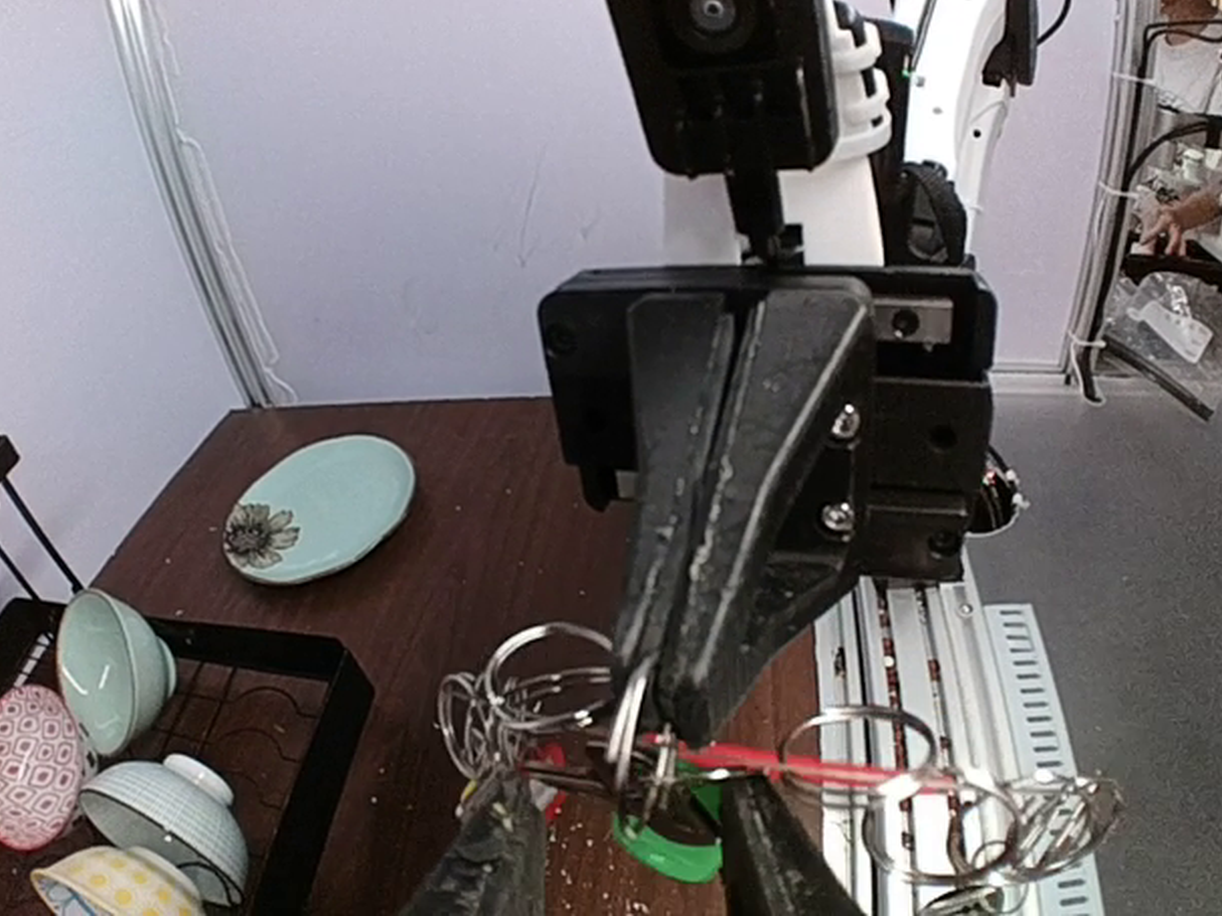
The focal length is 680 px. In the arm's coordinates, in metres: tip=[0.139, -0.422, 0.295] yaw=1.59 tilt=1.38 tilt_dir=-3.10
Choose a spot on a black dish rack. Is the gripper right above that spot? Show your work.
Black dish rack: pixel (268, 705)
Going straight down, the gripper lands at: (635, 798)
Gap right in the image: about -0.292 m
Gap up in the image: about 0.181 m
Image right, in the arm's axes = (cos(yaw), sin(yaw)) = (cos(1.59), sin(1.59)) = (-0.019, 1.000)
Image up, in the arm's axes = (-sin(yaw), cos(yaw)) = (-1.000, -0.019)
Move = gap right * image right + gap up * image up = -0.292 * (-0.019, 1.000) + 0.181 * (-1.000, -0.019) = (-0.175, -0.295) m
Goal = tip + move = (0.139, -0.422) + (-0.175, -0.295) = (-0.036, -0.717) m
Length of the move = sqrt((-0.175)^2 + (-0.295)^2) = 0.343 m
Lined up (within 0.02 m)? 0.343 >= 0.02, so no
